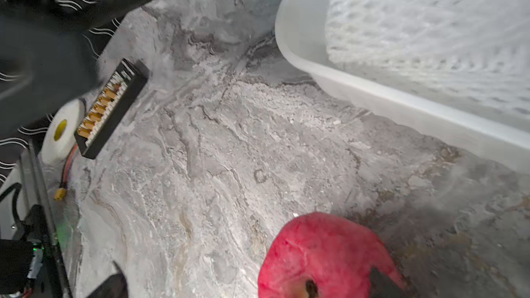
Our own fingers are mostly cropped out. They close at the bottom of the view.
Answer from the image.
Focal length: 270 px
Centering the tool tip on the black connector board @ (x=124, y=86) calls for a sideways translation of 0.186 metres left.
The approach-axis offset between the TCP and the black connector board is 0.318 metres.
